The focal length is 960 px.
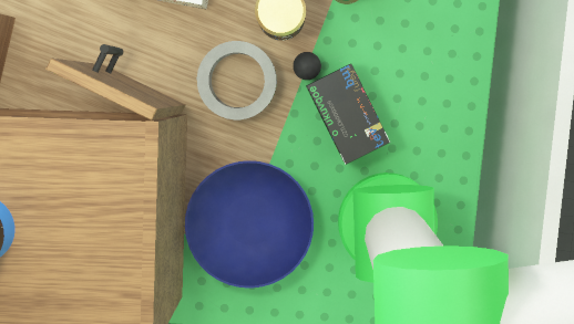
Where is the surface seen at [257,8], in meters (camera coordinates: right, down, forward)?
(-0.038, -0.198, 1.231)

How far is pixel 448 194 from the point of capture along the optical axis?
54.02 inches

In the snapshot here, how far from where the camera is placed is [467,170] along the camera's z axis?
4.493ft

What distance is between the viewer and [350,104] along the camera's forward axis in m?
1.29

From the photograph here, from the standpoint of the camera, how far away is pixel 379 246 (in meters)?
1.03

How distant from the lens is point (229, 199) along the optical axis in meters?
1.37

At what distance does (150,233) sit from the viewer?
3.546 ft

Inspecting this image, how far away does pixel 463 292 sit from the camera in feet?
2.30

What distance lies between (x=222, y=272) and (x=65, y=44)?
386 millimetres

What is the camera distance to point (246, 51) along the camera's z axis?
130.9 cm

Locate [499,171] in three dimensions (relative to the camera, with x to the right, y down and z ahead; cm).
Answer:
(32.4, 1.5, 145.0)
